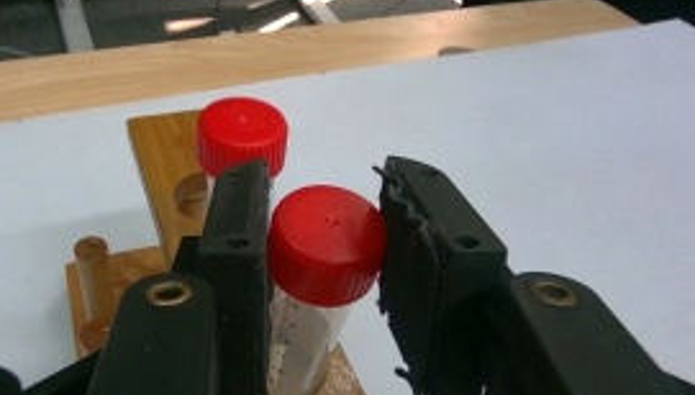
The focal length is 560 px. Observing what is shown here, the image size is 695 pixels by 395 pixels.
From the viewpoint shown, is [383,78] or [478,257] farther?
[383,78]

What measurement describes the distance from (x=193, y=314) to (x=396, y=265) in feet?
0.12

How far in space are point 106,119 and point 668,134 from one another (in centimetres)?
38.2

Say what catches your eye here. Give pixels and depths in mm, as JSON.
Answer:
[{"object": "red cap", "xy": [326, 252], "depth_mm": 86}]

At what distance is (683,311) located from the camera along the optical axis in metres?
0.30

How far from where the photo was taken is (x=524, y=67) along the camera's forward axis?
0.45 meters

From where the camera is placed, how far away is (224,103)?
117 millimetres

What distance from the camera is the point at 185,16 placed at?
162.1cm

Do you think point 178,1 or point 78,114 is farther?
point 178,1

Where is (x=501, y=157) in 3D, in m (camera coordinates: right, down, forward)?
(0.094, -0.025, 0.363)

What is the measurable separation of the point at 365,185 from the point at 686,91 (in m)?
0.31

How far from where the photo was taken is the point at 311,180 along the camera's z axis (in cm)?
31.1

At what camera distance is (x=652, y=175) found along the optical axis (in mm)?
382

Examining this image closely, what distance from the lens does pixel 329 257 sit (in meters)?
0.09

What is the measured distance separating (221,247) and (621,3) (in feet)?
4.80

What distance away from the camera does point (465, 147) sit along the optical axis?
1.191ft

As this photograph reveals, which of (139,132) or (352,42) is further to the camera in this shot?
(352,42)

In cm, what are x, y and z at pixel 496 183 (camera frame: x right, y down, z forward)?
(8.6, -0.9, 34.4)
